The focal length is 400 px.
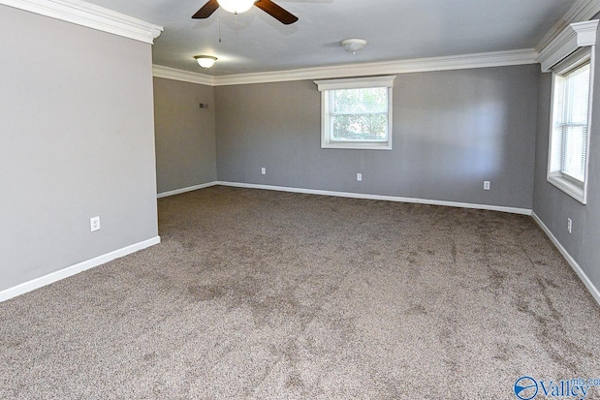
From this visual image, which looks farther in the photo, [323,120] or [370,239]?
[323,120]

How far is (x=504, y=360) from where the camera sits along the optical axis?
2057 millimetres

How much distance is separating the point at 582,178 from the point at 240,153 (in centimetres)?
561

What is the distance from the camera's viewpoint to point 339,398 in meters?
1.78

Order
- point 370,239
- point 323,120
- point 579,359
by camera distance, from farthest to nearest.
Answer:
1. point 323,120
2. point 370,239
3. point 579,359

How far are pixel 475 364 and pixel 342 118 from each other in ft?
17.3

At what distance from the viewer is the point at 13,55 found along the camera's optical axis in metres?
2.79

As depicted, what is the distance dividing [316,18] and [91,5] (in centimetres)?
189

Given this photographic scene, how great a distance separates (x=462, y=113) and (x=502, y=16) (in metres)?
2.15

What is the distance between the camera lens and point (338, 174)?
22.6 ft

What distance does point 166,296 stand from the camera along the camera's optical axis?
2866 mm

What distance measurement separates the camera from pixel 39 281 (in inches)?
120

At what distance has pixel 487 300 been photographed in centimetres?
277

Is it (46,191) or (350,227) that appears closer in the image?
(46,191)

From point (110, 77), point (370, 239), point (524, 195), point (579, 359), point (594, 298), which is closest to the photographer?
point (579, 359)

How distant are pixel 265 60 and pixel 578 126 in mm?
4012

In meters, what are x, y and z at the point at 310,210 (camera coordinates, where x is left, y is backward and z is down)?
(-0.15, -5.75, 0.15)

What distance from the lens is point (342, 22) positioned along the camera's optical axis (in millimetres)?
3843

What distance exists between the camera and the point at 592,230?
2.92 meters

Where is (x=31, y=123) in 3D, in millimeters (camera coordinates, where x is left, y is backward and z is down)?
(1967, -2922, -561)

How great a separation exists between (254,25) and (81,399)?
11.3 feet

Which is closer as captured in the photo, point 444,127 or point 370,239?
point 370,239

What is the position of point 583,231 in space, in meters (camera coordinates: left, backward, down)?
(-2.22, -3.15, 0.25)
